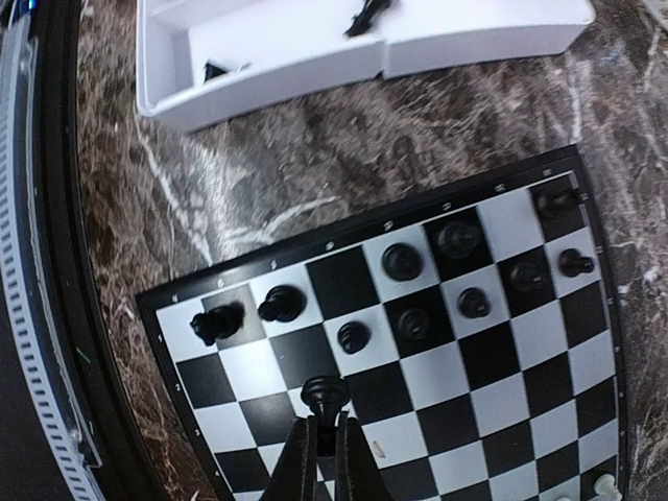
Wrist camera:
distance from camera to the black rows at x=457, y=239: 16.8 centimeters
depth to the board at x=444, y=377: 17.4 centimeters
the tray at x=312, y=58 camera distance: 16.0 centimeters
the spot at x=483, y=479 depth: 17.1 centimeters
